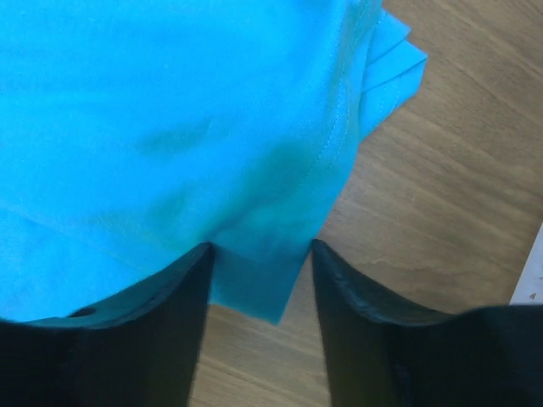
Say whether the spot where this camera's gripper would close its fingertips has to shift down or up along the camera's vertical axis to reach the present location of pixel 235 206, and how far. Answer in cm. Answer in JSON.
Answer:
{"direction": "up", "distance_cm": 1.9}

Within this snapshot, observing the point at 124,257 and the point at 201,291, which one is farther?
the point at 124,257

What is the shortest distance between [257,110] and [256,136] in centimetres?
1.1

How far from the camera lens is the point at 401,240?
0.575 feet

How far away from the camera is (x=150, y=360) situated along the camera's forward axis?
0.241 ft

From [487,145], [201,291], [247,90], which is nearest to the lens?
[201,291]

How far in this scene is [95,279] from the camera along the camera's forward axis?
0.543 ft

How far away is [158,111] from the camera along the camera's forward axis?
0.488 ft

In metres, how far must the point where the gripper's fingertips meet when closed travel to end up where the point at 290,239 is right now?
0.02

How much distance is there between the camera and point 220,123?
149mm

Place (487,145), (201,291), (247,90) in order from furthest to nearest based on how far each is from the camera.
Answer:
(487,145)
(247,90)
(201,291)

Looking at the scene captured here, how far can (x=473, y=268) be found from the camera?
181 mm

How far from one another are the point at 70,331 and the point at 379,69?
0.15 metres

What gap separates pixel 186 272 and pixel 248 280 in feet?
0.21

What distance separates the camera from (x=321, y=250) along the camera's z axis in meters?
0.13

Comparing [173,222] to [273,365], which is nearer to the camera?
[173,222]

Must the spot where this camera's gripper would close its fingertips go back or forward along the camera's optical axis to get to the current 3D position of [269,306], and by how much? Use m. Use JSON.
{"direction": "forward", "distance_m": 0.026}

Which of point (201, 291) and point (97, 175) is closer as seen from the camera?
point (201, 291)

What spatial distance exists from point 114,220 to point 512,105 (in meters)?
0.20

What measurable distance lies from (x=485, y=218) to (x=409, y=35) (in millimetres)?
101

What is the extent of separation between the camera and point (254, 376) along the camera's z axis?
18.6cm

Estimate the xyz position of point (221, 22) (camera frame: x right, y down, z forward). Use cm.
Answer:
(-2.2, -7.9, 14.3)

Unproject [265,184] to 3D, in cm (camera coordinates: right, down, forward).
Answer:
(-0.3, -1.0, 15.3)

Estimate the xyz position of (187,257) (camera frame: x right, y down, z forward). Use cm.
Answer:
(-3.1, 1.9, 12.1)

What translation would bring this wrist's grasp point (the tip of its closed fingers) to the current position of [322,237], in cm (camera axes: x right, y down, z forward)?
(3.1, -0.3, 2.4)

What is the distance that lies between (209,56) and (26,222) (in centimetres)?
11.6

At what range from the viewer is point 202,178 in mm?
153
